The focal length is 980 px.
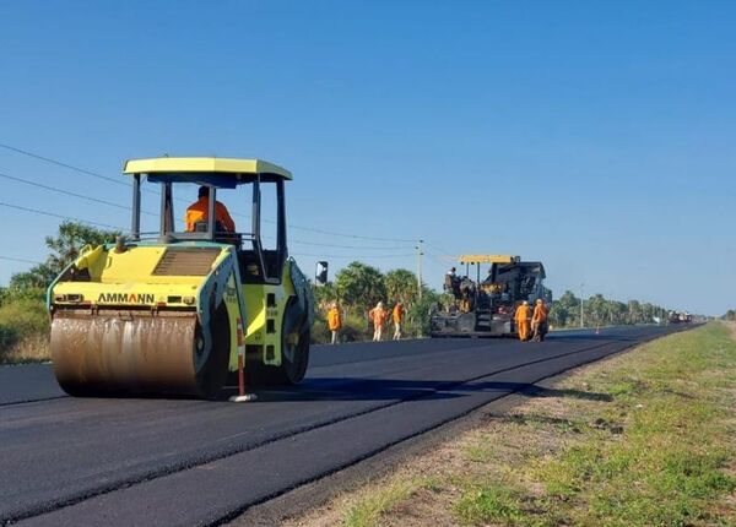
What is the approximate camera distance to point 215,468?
22.1 ft

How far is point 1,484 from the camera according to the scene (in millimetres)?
5871

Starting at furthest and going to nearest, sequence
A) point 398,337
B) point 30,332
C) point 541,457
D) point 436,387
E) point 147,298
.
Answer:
point 398,337, point 30,332, point 436,387, point 147,298, point 541,457

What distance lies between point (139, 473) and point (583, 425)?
5.09m

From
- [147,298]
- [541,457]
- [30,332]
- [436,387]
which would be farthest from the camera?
[30,332]

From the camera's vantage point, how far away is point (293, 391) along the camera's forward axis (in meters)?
12.2

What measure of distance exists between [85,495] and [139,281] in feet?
17.1

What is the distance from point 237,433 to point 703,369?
14607 mm

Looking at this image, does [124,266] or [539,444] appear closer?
[539,444]

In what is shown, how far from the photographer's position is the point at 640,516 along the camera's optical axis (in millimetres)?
5562

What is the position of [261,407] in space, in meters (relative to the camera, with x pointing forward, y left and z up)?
(10.27, 1.12, -1.52)

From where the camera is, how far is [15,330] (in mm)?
22328

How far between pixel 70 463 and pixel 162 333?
3490 mm

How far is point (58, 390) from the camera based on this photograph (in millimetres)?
11555

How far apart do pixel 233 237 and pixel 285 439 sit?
160 inches

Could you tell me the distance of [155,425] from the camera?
855 cm

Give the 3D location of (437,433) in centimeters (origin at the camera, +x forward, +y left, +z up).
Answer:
(904, -64, -157)

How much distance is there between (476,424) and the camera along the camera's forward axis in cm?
969

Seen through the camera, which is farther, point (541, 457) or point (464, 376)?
point (464, 376)

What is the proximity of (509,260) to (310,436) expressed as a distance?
3043 centimetres

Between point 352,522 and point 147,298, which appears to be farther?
point 147,298

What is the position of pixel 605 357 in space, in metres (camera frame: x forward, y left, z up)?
(24.12, -5.87, -2.32)

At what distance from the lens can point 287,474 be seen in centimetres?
661
